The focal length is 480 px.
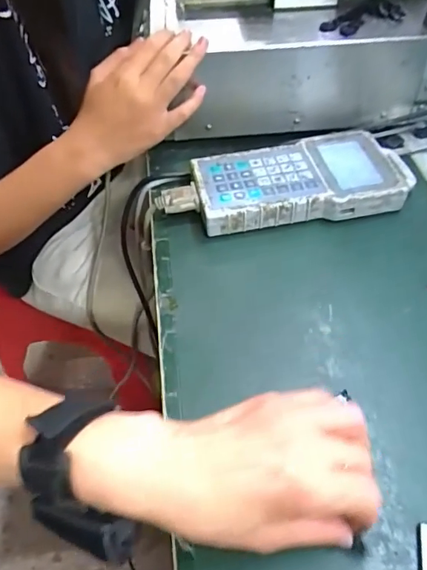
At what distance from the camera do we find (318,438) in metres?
0.264

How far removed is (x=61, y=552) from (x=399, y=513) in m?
0.841

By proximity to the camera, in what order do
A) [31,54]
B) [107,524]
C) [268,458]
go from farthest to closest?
[31,54] > [107,524] > [268,458]

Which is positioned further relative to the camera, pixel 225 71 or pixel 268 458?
pixel 225 71

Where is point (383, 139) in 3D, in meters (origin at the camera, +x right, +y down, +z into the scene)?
(0.196, -0.169, 0.557)

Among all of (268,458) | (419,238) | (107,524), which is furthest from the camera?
(419,238)

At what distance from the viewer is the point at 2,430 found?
11.63 inches

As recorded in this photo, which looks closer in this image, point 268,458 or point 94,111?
point 268,458

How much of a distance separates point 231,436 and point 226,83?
0.374 meters

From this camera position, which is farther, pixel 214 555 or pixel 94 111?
pixel 94 111

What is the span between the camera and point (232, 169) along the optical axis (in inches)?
19.51

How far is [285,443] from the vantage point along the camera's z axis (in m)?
0.254

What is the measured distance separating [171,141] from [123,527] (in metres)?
0.409

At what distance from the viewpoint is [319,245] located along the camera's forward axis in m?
0.463

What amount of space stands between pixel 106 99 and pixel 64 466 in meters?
0.344

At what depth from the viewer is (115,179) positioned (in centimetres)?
74.2

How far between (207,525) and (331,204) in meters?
0.320

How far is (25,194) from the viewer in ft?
1.700

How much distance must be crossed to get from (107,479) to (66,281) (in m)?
0.440

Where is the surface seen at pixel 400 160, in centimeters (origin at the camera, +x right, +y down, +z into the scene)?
(20.3, -13.5, 52.3)

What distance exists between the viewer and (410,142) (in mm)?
562

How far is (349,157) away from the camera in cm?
51.0

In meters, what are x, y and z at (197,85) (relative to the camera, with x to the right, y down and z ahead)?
(-0.016, -0.204, 0.495)
